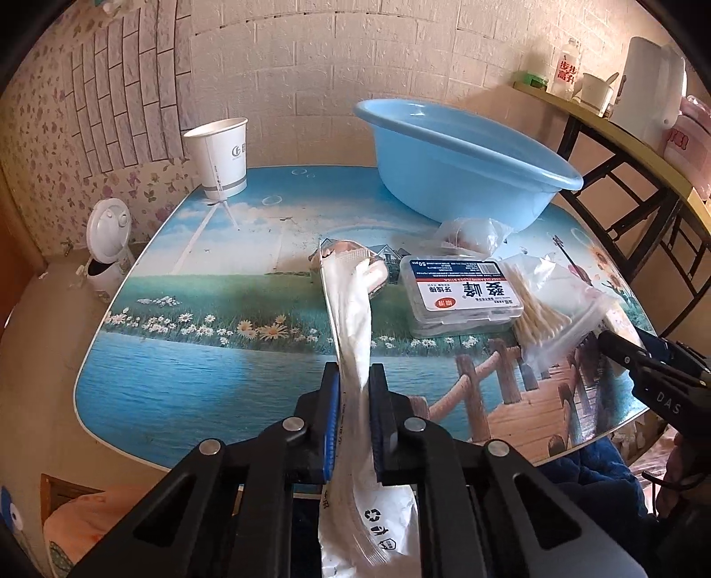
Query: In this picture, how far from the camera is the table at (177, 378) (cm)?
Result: About 13.4 centimeters.
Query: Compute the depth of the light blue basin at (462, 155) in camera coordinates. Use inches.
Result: About 6.6 inches.
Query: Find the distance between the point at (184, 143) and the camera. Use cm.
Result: About 62.5 centimeters.
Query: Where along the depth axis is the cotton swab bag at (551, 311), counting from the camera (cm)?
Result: About 15.5 centimeters.
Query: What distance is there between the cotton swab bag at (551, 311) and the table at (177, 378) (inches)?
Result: About 9.8 inches.
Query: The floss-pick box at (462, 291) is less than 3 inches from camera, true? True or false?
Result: False.
